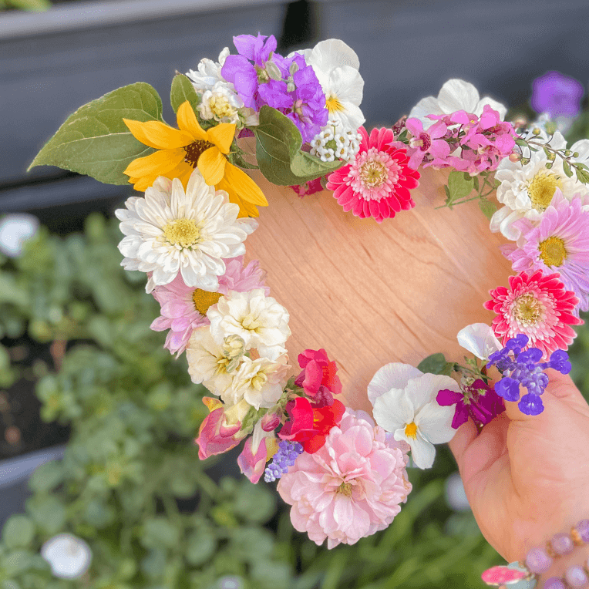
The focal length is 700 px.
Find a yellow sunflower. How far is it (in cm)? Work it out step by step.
Position in the image: (190, 157)
Edges: (124, 122), (266, 199)
Apparent size = √((266 − 124)² + (199 − 122)²) = 162 px
Real size ≈ 6.2 cm
Distance = focal length × real size / apparent size = 700 × 6.2 / 162 = 26.8 cm
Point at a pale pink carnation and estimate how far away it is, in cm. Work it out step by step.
Position in the image: (347, 483)
Edges: (301, 531), (387, 439)
Apparent size = √((387 − 301)² + (531 − 439)²) = 126 px
Real size ≈ 5.2 cm
Distance = focal length × real size / apparent size = 700 × 5.2 / 126 = 28.9 cm
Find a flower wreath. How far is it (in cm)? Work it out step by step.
Position in the image: (365, 183)
Edges: (69, 118), (564, 372)
Apparent size = √((564 − 69)² + (372 − 118)²) = 556 px
Real size ≈ 22.7 cm
Distance = focal length × real size / apparent size = 700 × 22.7 / 556 = 28.6 cm
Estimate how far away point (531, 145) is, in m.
0.298
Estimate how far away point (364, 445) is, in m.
0.286
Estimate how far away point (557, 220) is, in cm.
29.2
